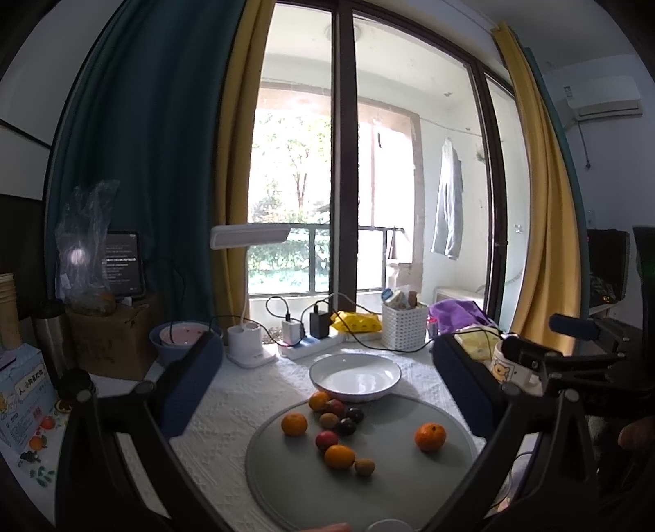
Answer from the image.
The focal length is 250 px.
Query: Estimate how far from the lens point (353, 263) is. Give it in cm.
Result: approximately 75.2cm
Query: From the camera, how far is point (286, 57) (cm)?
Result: approximately 64.7cm
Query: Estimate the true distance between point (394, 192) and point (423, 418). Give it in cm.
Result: approximately 78.9cm
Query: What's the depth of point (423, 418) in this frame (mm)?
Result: approximately 323mm
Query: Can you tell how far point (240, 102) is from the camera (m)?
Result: approximately 0.465m
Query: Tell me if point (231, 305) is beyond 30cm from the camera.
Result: yep
